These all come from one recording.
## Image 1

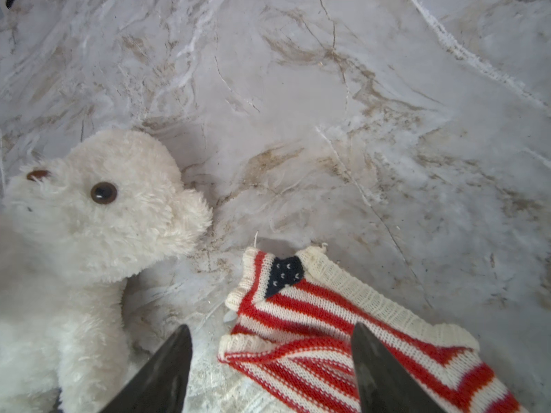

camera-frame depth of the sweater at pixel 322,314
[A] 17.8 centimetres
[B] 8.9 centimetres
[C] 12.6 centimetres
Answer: [A]
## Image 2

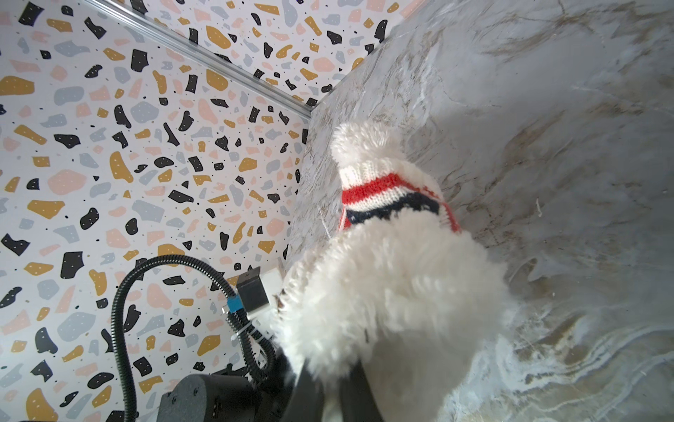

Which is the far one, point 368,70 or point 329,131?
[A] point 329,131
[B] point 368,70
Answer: [A]
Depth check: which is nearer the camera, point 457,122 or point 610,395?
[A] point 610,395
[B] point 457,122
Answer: [A]
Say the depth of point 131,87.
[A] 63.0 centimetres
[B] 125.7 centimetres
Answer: [A]
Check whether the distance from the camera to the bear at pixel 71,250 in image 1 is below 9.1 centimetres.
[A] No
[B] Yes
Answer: [A]
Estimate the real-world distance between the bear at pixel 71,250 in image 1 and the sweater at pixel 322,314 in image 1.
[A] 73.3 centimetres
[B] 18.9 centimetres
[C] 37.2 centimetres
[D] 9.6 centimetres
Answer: [B]
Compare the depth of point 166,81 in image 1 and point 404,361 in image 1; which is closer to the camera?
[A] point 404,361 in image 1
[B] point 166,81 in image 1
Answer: [A]
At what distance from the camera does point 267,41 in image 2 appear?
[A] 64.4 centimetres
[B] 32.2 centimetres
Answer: [A]
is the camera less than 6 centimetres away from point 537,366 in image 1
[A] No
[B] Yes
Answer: [A]
